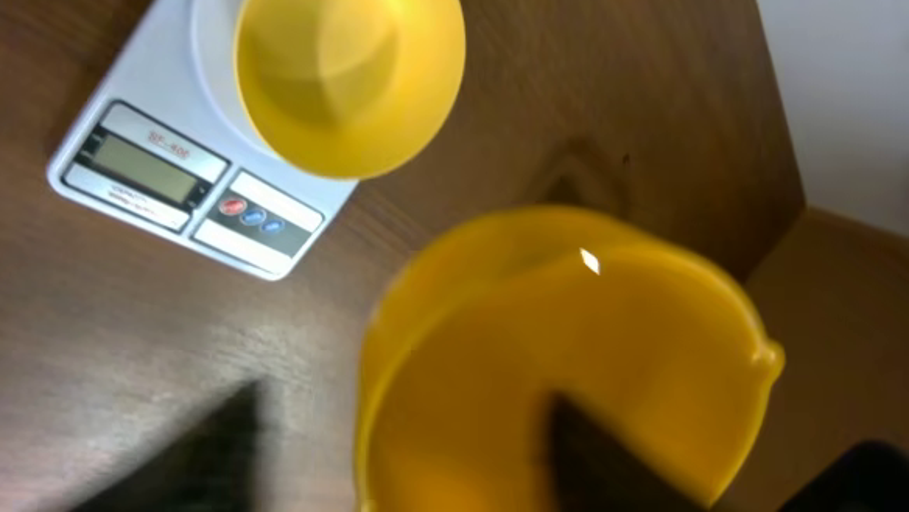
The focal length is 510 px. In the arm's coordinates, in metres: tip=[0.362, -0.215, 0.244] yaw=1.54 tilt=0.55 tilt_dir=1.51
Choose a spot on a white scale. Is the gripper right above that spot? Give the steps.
White scale: pixel (164, 161)
Where the gripper would land: (183, 125)
Error right in the picture ≈ -0.013 m
Error up in the picture ≈ -0.018 m
Picture right, in the arm's axes = (cos(yaw), sin(yaw)) = (cos(1.54), sin(1.54)) = (0.031, 1.000)
Picture up, in the arm's axes = (-sin(yaw), cos(yaw)) = (-1.000, 0.031)
Move = error right · picture right + error up · picture up = -0.013 · (0.031, 1.000) + (-0.018) · (-1.000, 0.031) = (0.018, -0.014) m
Target = tip + move = (0.362, -0.215) + (0.018, -0.014) = (0.380, -0.229) m
Length of the move = √(0.018² + (-0.014)²) = 0.023 m
Lined up (within 0.02 m)? 0.023 ≥ 0.02, so no
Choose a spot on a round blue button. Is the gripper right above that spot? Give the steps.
Round blue button: pixel (252, 217)
Where the gripper would land: (183, 125)
Error right in the picture ≈ 0.031 m
Error up in the picture ≈ -0.063 m
Picture right, in the arm's axes = (cos(yaw), sin(yaw)) = (cos(1.54), sin(1.54)) = (0.031, 1.000)
Picture up, in the arm's axes = (-sin(yaw), cos(yaw)) = (-1.000, 0.031)
Move = error right · picture right + error up · picture up = 0.031 · (0.031, 1.000) + (-0.063) · (-1.000, 0.031) = (0.064, 0.029) m
Target = tip + move = (0.362, -0.215) + (0.064, 0.029) = (0.426, -0.186) m
Length of the move = √(0.064² + 0.029²) = 0.070 m
Lined up (within 0.02 m)? 0.070 ≥ 0.02, so no
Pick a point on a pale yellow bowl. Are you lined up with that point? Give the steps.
Pale yellow bowl: pixel (350, 38)
Where the gripper would land: (183, 125)
Error right in the picture ≈ 0.090 m
Error up in the picture ≈ 0.043 m
Picture right, in the arm's axes = (cos(yaw), sin(yaw)) = (cos(1.54), sin(1.54)) = (0.031, 1.000)
Picture up, in the arm's axes = (-sin(yaw), cos(yaw)) = (-1.000, 0.031)
Move = error right · picture right + error up · picture up = 0.090 · (0.031, 1.000) + 0.043 · (-1.000, 0.031) = (-0.040, 0.091) m
Target = tip + move = (0.362, -0.215) + (-0.040, 0.091) = (0.322, -0.124) m
Length of the move = √((-0.040)² + 0.091²) = 0.099 m
Lined up (within 0.02 m)? 0.099 ≥ 0.02, so no
